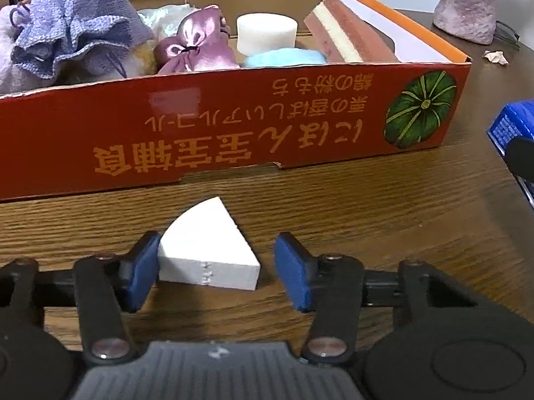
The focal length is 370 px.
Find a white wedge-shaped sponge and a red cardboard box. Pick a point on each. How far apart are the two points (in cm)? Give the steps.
White wedge-shaped sponge: at (207, 249), depth ≈ 15.0 cm
Red cardboard box: at (202, 135), depth ≈ 18.9 cm
Offset across the image ≈ 4.9 cm
Depth offset = 18.9 − 15.0 = 3.9 cm
Straight-line distance = √(offset across the image² + depth offset²) = √(4.9² + 3.9²) = 6.3 cm
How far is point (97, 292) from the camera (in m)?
0.080
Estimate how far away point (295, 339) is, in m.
0.137
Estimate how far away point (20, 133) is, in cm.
16.5
